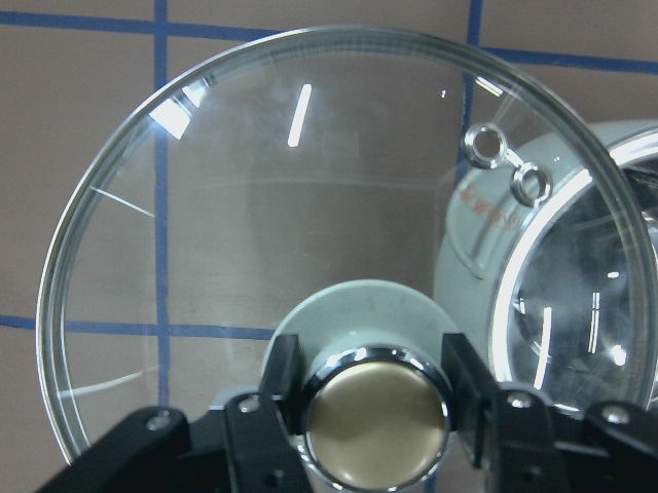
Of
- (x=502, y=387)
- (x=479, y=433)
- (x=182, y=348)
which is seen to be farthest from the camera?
(x=182, y=348)

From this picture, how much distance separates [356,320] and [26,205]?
0.351 m

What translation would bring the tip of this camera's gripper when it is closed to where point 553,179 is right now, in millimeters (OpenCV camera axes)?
(83, -67, 50)

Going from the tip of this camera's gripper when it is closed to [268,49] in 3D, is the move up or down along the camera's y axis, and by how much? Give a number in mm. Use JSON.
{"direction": "up", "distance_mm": 112}

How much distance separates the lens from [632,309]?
20.8 cm

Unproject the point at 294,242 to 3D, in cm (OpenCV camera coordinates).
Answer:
(-3.5, -0.2, 39.3)

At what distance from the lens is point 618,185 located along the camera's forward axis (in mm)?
197

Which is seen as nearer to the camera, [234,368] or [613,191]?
[613,191]

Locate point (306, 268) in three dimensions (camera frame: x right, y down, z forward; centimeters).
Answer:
(-2.5, 2.0, 39.7)

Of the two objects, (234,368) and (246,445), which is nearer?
(246,445)

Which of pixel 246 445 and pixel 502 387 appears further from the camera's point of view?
pixel 502 387

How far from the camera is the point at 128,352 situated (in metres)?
0.405

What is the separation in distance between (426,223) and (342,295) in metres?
0.255

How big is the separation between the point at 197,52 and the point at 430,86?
7.07 inches

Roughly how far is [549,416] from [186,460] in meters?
0.077

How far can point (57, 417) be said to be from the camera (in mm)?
188

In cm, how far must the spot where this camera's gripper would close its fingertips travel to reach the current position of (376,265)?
24.0

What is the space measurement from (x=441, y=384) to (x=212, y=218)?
295mm

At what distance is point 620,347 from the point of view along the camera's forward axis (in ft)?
0.704

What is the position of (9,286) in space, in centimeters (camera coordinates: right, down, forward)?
(-26.9, 3.4, 39.3)

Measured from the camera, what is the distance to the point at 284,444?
89 millimetres

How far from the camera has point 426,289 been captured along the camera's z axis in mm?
401

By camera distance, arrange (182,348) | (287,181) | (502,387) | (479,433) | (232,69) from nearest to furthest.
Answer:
(479,433)
(502,387)
(232,69)
(287,181)
(182,348)

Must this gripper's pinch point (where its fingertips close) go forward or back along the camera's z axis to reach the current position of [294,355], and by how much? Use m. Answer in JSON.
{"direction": "back", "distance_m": 0.023}

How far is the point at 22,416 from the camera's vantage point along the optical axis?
413 millimetres

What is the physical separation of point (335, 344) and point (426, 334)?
29 millimetres

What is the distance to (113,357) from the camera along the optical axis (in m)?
0.405
